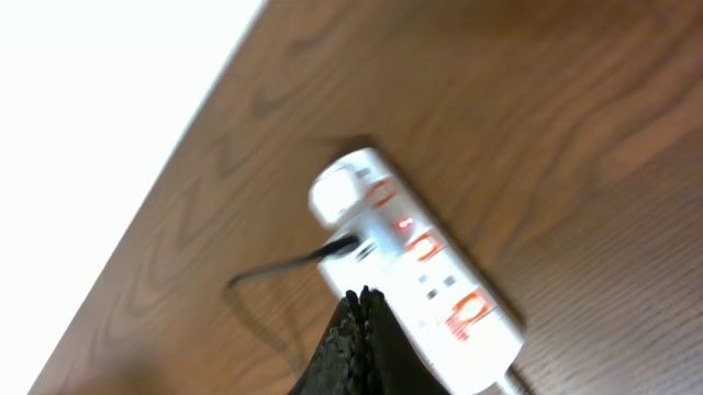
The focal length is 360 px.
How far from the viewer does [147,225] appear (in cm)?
54.3

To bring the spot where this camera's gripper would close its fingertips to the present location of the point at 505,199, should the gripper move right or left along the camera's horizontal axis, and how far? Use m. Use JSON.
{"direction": "right", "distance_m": 0.116}

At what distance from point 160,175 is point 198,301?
0.192 metres

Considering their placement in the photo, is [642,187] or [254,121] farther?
[254,121]

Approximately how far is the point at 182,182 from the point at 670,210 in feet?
1.651

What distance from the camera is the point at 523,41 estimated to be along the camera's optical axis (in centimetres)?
25.1

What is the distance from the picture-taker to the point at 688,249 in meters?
0.207

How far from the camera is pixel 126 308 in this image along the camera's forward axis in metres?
0.587

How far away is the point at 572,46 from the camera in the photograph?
0.235m

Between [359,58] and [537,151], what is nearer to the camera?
[537,151]

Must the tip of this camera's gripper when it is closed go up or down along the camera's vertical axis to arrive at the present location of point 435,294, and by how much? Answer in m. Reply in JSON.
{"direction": "down", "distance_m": 0.039}

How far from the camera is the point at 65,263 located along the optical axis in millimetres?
567

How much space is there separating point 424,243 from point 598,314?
0.121 m

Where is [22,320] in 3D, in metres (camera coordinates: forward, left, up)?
(0.631, 0.582, -0.224)

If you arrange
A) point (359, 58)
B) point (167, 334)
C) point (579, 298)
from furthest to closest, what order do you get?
1. point (167, 334)
2. point (359, 58)
3. point (579, 298)

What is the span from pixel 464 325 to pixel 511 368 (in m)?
0.051

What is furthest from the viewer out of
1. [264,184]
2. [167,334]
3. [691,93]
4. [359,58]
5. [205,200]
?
[167,334]

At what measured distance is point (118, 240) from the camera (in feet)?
1.946

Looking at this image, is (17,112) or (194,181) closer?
(17,112)

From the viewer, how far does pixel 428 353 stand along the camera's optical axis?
0.904 feet

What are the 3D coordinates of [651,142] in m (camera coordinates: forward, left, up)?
(0.214, -0.185, 0.033)

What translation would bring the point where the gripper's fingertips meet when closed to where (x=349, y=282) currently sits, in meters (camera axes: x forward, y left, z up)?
(0.175, -0.002, -0.031)

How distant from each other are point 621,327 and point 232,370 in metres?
0.410

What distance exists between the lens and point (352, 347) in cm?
7.1

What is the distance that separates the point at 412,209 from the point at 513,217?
7.3cm

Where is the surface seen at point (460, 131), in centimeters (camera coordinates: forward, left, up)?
(27.8, -8.8, 5.0)

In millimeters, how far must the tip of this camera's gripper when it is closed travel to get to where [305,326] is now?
301
